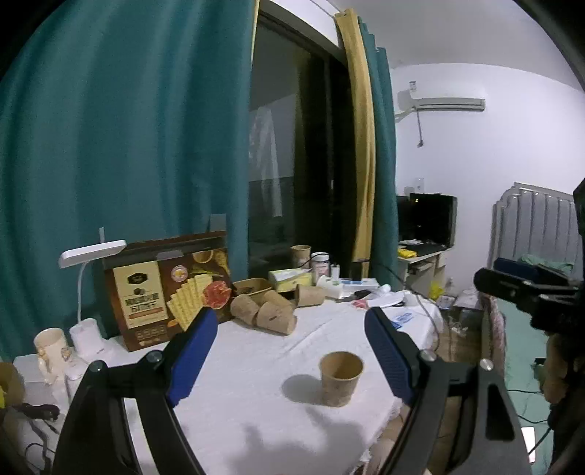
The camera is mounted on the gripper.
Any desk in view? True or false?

True.

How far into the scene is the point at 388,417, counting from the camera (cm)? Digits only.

27.7

